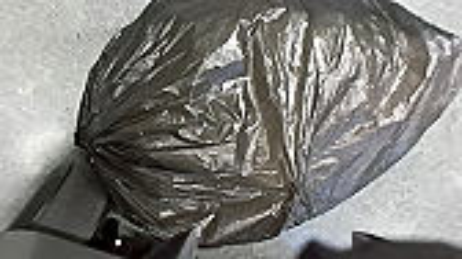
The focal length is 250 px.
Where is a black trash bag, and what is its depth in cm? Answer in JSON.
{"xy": [262, 100], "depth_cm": 18.0}
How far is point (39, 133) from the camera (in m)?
0.338
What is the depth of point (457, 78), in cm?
22.6
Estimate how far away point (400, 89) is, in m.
0.214
